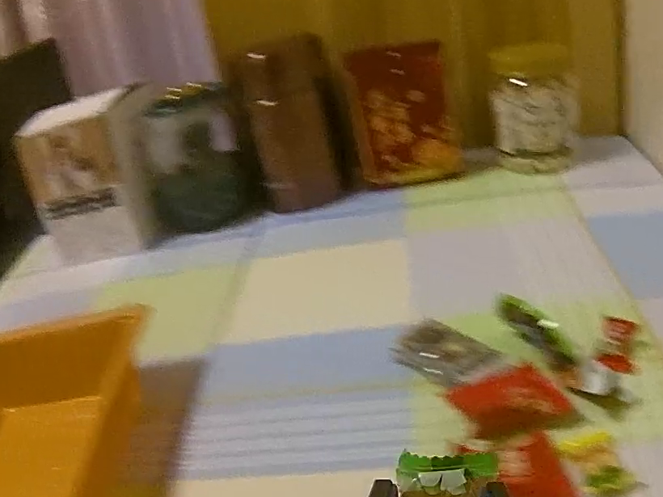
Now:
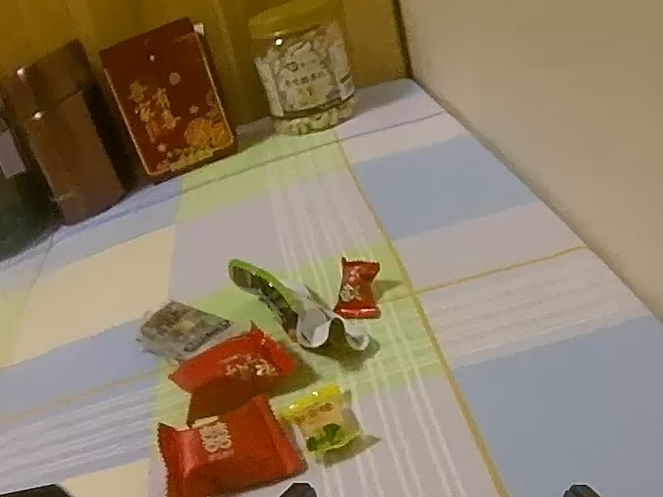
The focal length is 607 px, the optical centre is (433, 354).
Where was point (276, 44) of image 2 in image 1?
[516, 83]
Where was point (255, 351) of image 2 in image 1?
[529, 386]
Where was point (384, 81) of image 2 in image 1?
[602, 135]
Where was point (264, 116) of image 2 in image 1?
[487, 147]
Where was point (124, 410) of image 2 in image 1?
[375, 416]
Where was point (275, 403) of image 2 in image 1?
[552, 438]
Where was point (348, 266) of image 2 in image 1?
[608, 320]
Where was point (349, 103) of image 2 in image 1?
[574, 153]
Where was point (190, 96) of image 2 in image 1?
[425, 115]
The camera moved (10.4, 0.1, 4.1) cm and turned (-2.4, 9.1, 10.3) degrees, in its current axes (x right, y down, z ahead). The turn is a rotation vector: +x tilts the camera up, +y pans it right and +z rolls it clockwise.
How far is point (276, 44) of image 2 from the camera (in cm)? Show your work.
Same point in image 1: (516, 83)
Lens distortion: too large to triangulate
Depth by eye ≈ 55.7 cm
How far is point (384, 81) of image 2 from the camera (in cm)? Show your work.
Same point in image 1: (602, 135)
Lens distortion: too large to triangulate
Depth by eye ≈ 70.8 cm
